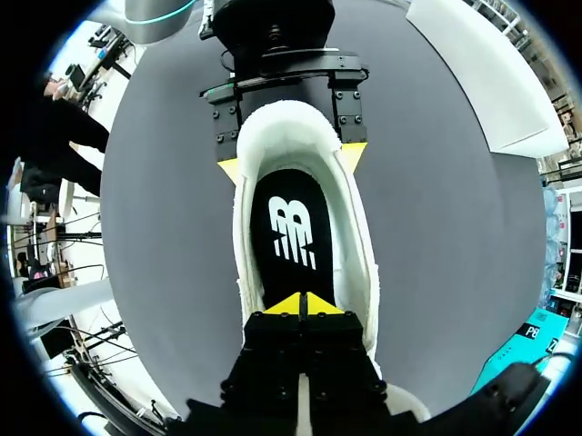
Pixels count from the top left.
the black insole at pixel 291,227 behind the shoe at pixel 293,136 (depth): 1.9 inches
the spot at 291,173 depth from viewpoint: 5.4 inches
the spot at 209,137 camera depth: 7.5 inches
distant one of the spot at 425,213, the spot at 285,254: the spot at 425,213
